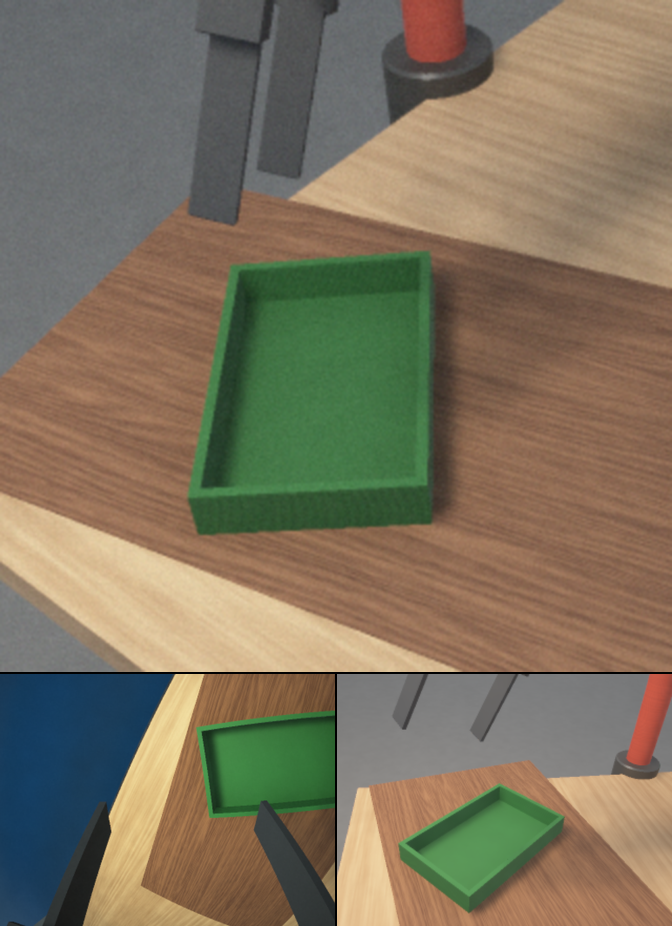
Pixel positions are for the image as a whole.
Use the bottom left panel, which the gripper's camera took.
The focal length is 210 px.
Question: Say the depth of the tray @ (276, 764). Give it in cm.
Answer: Estimated at 27.7 cm.

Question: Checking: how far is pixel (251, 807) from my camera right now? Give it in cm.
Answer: 30.1 cm from the camera.

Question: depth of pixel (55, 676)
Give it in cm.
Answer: Roughly 40.9 cm.

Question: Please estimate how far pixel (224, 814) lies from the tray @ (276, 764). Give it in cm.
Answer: My estimate is 10.5 cm.

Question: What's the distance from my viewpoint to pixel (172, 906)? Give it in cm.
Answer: Depth: 44.3 cm.

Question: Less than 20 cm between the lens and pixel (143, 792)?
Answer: no

